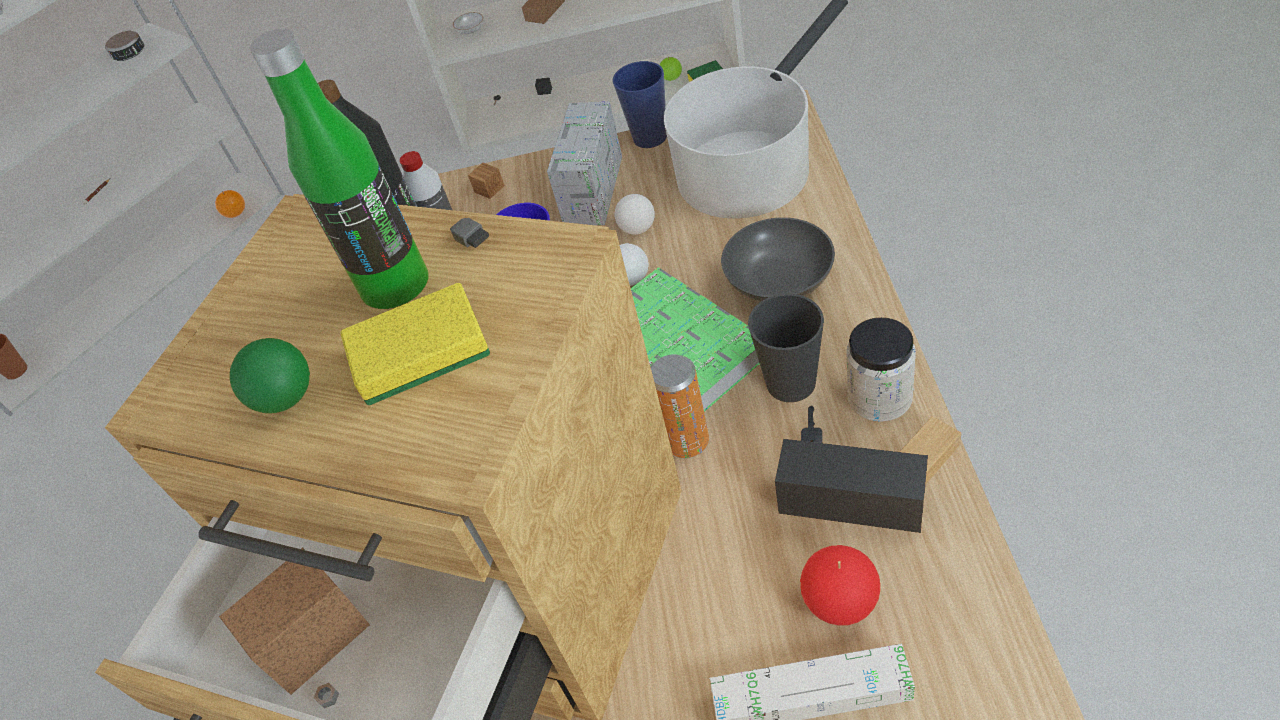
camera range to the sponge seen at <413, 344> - 0.75 metres
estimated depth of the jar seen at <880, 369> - 1.08 metres
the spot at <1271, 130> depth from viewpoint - 2.35 metres
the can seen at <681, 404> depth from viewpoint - 1.08 metres
